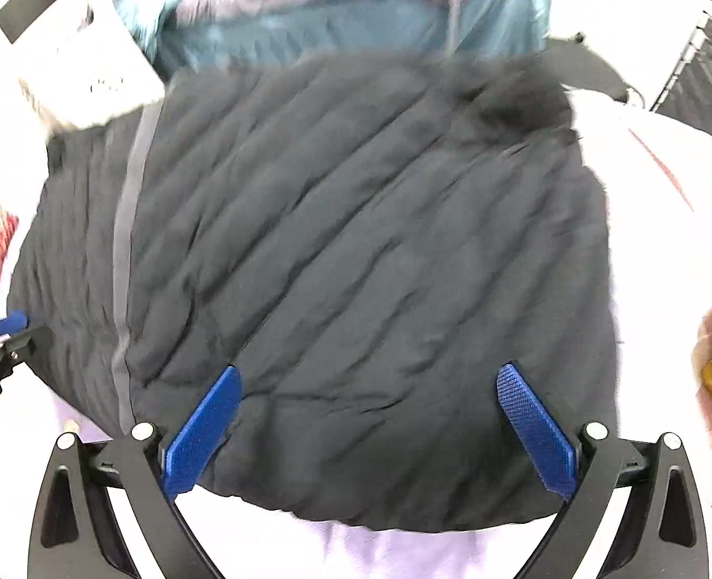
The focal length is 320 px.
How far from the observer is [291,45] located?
25.90 inches

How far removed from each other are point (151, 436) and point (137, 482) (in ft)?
0.07

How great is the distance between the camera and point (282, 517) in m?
0.16

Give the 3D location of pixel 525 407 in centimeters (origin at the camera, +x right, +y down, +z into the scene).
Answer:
(5.8, 4.2, 9.3)

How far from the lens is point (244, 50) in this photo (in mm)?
750

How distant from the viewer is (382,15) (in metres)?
0.47

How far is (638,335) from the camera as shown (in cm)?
15.5

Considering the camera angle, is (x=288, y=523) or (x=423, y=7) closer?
(x=288, y=523)

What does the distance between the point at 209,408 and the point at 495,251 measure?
0.467ft

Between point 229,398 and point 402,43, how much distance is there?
71.8 cm

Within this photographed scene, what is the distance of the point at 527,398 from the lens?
3.65 inches

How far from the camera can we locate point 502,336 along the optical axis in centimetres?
13.2

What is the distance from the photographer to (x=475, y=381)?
12.8 centimetres

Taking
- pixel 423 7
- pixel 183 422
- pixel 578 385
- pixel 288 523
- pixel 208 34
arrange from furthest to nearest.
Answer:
1. pixel 208 34
2. pixel 423 7
3. pixel 288 523
4. pixel 578 385
5. pixel 183 422

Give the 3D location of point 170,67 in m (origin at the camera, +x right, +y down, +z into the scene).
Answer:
(-0.812, -0.930, 0.930)

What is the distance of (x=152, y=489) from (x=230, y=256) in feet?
0.47

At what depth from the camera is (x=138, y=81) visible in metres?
0.73

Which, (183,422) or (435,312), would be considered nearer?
(183,422)

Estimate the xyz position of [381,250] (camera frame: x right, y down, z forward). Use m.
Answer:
(0.013, -0.020, 0.159)

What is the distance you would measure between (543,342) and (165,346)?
0.672 ft

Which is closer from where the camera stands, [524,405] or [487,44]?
[524,405]

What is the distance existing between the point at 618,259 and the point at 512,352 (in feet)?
0.46

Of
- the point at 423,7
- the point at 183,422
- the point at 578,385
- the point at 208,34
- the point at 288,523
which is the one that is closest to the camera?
the point at 183,422
